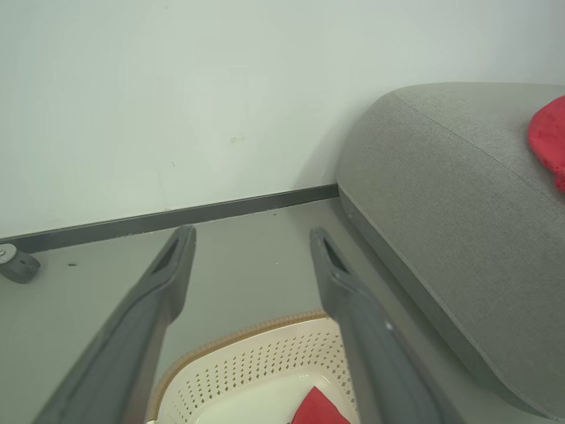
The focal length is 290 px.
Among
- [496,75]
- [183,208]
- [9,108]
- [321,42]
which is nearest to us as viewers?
[9,108]

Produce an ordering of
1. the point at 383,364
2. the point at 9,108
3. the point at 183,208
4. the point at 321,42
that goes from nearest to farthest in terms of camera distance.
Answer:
1. the point at 383,364
2. the point at 9,108
3. the point at 321,42
4. the point at 183,208

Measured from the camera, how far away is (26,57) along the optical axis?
13.36 inches

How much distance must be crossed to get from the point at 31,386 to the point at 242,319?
342 mm

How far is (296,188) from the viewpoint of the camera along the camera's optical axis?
0.73m

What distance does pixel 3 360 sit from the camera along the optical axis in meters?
0.37

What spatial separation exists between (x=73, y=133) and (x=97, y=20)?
17.3 cm

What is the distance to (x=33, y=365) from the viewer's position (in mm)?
381

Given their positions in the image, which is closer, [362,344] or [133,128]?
[362,344]

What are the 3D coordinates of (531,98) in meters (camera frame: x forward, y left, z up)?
(0.536, -0.433, 0.198)

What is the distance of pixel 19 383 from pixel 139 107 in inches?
18.32

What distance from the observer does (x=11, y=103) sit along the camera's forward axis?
0.36 m

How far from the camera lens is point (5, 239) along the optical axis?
0.48 metres

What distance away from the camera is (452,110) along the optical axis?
488 millimetres

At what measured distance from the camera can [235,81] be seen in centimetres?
48.8

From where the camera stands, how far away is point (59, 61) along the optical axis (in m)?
0.36

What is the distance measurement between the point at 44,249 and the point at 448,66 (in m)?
0.94

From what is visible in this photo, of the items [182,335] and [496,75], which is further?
[496,75]

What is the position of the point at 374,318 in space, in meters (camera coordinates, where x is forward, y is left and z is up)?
(0.084, -0.026, -0.031)

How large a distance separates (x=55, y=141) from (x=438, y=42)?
733 mm

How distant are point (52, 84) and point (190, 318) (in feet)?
1.40

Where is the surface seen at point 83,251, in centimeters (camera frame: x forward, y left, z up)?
(54.8, 41.6, -8.1)

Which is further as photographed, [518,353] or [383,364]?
[518,353]
